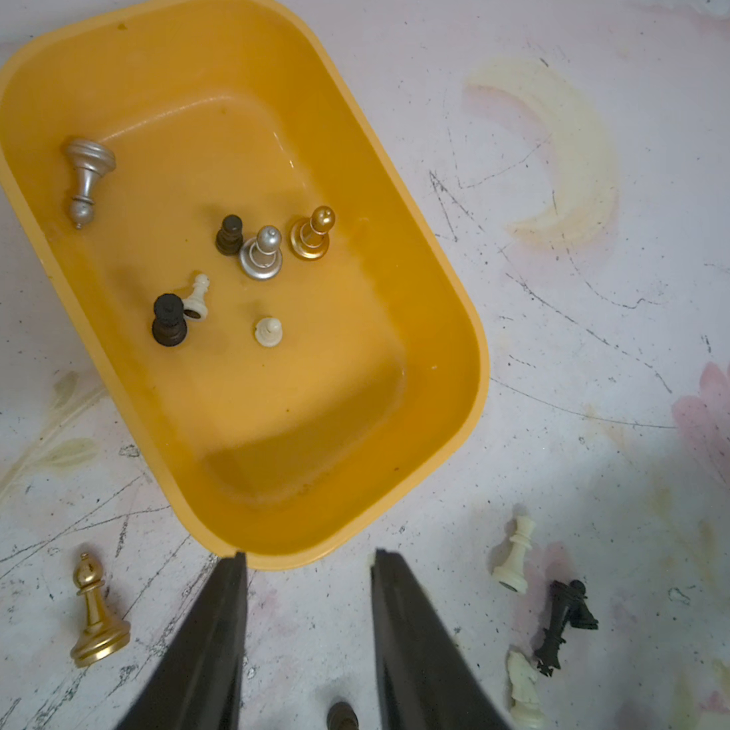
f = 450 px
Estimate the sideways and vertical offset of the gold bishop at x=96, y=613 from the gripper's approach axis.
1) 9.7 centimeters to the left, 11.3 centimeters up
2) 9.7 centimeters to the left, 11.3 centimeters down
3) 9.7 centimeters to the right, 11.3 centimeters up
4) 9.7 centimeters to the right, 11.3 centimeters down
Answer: 2
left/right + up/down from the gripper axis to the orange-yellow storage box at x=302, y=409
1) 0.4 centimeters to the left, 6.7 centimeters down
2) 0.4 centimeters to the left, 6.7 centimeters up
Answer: 1
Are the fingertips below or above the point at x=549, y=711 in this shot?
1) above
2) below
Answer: 1
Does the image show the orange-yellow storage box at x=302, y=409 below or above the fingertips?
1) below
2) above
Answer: 2
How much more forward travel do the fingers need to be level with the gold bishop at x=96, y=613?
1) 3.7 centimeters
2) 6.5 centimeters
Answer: 2
